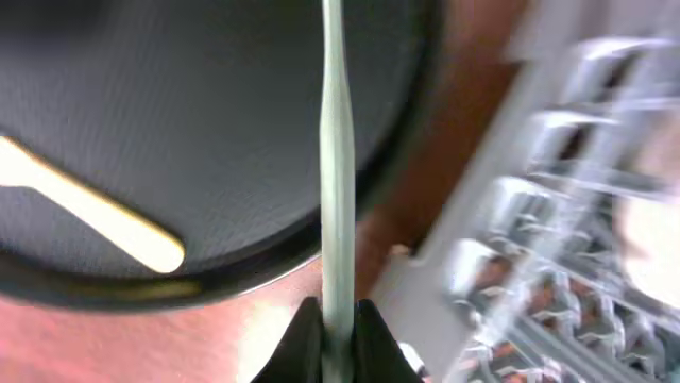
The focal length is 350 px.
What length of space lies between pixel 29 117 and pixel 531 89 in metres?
0.29

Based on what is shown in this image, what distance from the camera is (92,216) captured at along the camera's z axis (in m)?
0.21

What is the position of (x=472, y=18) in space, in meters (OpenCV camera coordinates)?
(0.090, -0.115, 0.229)

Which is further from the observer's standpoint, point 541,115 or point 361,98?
point 361,98

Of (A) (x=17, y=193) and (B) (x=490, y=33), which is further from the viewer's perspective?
(B) (x=490, y=33)

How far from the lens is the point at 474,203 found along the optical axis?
7.84 inches

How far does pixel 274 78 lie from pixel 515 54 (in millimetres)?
161

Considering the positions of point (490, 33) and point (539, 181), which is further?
point (490, 33)

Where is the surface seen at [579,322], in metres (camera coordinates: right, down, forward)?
(0.202, 0.110, 0.284)

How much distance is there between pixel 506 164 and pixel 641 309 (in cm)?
16.4

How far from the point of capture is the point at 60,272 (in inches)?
8.36

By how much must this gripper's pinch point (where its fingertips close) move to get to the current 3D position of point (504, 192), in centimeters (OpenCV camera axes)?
(9.2, -3.4, 9.3)

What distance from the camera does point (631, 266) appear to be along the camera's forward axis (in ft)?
0.72

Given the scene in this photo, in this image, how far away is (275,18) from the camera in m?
0.20

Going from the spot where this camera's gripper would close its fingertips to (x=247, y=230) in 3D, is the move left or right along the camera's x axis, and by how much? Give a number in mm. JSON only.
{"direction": "left", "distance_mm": 59}

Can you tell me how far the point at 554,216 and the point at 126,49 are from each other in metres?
0.24

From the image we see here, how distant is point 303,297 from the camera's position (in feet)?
0.81

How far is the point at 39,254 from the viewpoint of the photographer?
209mm

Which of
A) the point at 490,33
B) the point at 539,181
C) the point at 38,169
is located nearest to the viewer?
the point at 539,181

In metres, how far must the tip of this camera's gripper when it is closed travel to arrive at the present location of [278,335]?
0.18

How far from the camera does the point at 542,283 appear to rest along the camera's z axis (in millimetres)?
275

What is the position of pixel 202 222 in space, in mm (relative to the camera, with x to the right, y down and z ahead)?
(-87, 21, 222)

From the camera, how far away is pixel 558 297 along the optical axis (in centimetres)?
27.2

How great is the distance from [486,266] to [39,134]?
263 mm

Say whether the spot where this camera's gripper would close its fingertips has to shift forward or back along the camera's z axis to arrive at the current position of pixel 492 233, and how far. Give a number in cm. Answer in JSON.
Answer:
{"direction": "forward", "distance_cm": 9.3}

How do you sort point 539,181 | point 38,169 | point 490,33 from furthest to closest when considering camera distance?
point 490,33
point 38,169
point 539,181

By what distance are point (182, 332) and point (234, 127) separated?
0.15 meters
